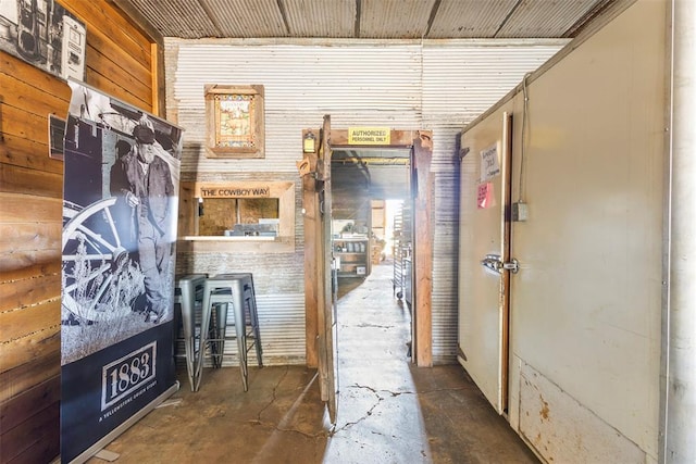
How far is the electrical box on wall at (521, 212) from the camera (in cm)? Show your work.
Opposite edges: (520, 200), (520, 222)
True span ~ 11.4 cm
Span in pixels = 222 - 200 = 22 px
Focal length ~ 290 px
Distance = focal length * true span / span in pixels = 290 * 11.4 / 22 = 150.3 cm
